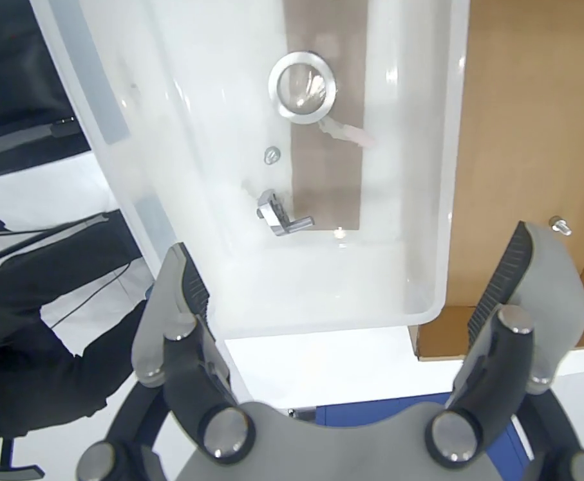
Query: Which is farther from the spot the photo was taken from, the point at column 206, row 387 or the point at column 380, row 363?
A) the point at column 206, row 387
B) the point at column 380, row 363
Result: B)
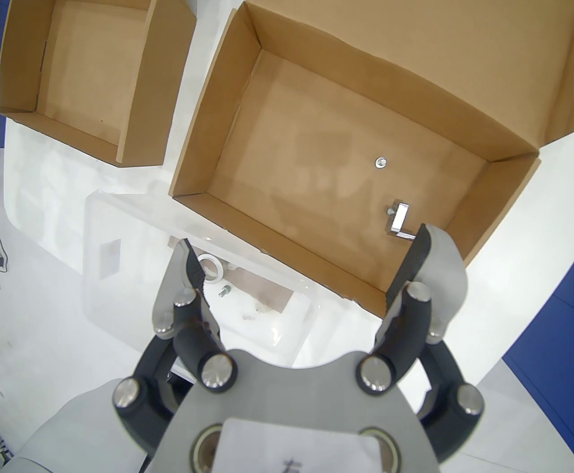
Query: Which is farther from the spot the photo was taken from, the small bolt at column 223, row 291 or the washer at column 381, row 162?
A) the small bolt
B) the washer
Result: A)
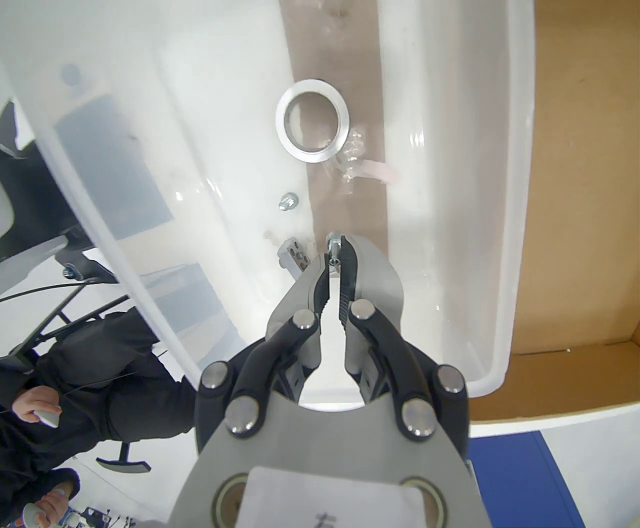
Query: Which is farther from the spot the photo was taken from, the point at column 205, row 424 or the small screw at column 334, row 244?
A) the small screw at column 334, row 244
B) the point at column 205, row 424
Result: A)
